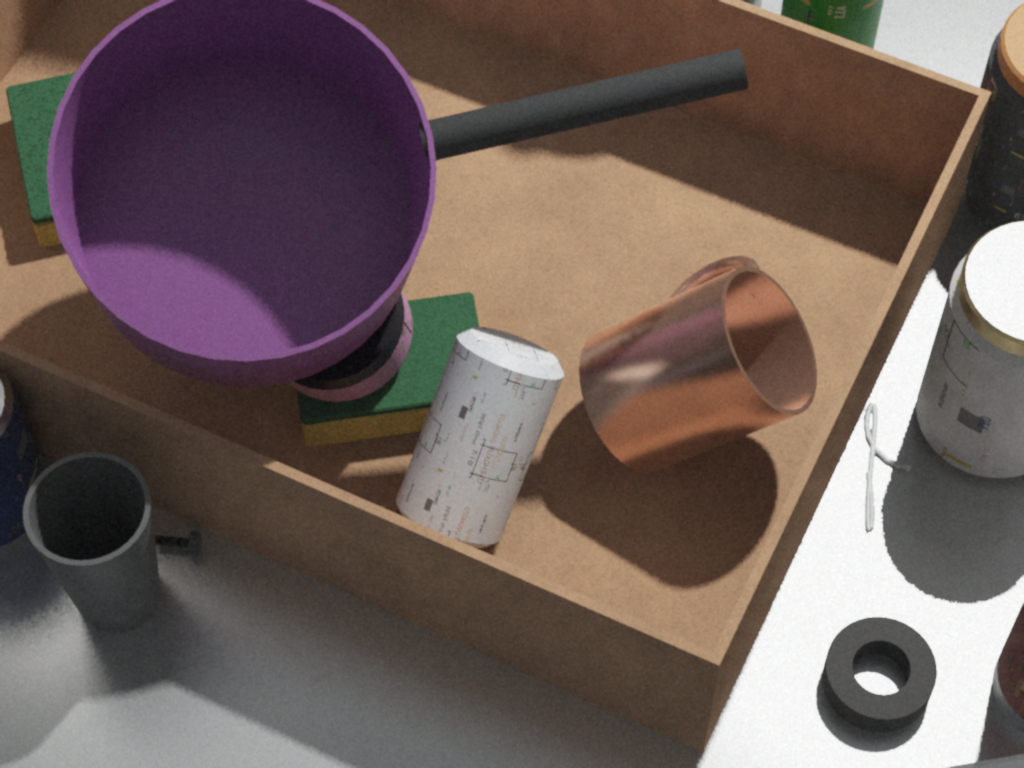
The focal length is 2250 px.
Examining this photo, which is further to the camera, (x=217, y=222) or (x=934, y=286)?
(x=934, y=286)

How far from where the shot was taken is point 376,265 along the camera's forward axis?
1275 millimetres

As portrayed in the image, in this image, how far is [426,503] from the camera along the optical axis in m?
1.234

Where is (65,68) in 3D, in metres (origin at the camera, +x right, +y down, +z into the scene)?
(-0.291, -0.206, 1.470)

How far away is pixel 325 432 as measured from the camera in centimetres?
131.2

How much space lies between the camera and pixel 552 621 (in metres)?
1.179

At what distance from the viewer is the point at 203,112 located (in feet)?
4.193

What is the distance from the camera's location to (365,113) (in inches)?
50.67

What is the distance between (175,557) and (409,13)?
16.42 inches

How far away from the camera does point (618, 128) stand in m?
1.442

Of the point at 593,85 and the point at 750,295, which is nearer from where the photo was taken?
the point at 593,85

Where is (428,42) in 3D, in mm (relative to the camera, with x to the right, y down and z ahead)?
(-55, -224, 1479)

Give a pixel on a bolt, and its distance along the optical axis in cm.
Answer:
(182,542), 128.7 cm

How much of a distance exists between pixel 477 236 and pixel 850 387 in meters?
0.295

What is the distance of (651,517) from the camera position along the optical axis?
1.301 meters

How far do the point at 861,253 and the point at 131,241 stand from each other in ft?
1.473

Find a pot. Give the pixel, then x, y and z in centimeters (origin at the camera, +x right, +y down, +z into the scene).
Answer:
(277, 177), at (-13.3, -11.7, 127.7)

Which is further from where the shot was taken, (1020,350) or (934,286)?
(934,286)

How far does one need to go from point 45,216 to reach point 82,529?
0.731 feet
